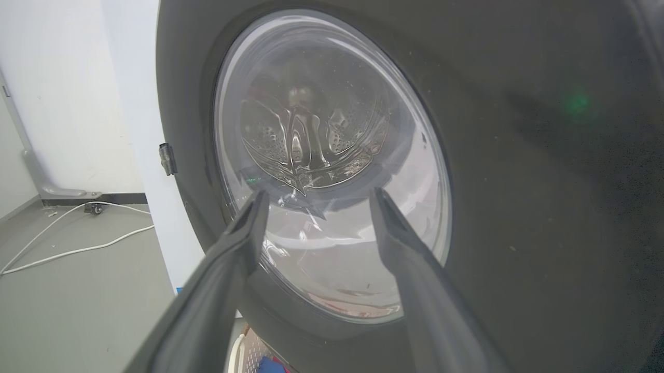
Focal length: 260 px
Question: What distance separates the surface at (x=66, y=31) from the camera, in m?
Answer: 0.734

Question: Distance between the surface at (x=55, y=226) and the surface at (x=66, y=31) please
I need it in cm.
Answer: 68.7

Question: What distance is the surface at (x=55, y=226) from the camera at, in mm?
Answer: 898

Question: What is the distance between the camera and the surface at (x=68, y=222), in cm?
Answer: 91.9

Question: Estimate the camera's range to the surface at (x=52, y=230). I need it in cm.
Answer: 87.3

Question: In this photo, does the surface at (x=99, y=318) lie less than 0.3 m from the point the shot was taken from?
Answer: No.

